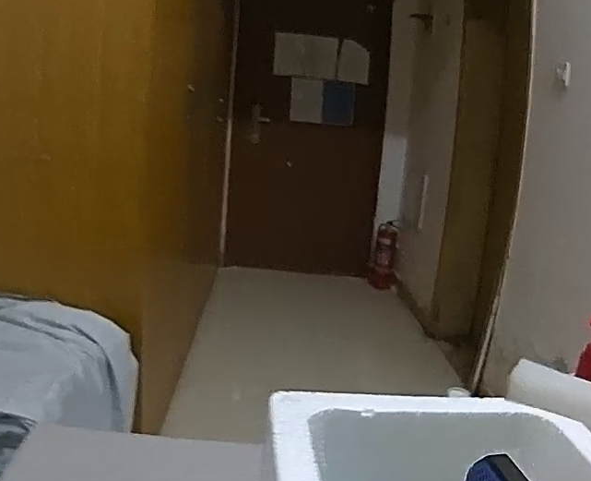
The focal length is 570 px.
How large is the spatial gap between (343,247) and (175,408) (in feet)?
7.288

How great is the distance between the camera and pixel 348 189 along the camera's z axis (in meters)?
3.931

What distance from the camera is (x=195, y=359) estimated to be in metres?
2.445

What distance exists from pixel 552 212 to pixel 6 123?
169.8 cm

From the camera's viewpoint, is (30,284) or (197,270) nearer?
(30,284)

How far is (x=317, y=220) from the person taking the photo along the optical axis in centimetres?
396.1

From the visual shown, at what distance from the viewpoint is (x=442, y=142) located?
3.053 meters

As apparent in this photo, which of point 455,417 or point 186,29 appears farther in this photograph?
point 186,29

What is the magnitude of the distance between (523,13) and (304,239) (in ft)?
7.525

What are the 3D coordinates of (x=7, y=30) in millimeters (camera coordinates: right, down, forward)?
(-702, -546, 1229)

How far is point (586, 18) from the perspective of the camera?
157.3cm

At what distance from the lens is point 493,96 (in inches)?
106.54

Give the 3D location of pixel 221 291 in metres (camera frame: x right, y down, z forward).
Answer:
(-0.446, 0.307, 3.421)

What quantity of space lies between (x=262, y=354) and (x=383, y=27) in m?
2.417

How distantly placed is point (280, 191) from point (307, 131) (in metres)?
0.453

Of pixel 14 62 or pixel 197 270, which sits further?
pixel 197 270

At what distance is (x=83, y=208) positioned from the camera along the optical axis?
1.338 m

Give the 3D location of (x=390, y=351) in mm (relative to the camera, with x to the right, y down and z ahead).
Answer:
(480, 544, 2777)

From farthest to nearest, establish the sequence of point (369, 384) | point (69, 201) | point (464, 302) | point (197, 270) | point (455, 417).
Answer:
point (464, 302) → point (197, 270) → point (369, 384) → point (69, 201) → point (455, 417)

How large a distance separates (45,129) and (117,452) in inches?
40.95

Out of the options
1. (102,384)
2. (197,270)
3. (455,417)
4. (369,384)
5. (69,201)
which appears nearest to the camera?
(455,417)

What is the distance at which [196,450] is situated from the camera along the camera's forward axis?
1.658 ft

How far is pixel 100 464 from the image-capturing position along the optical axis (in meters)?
0.459
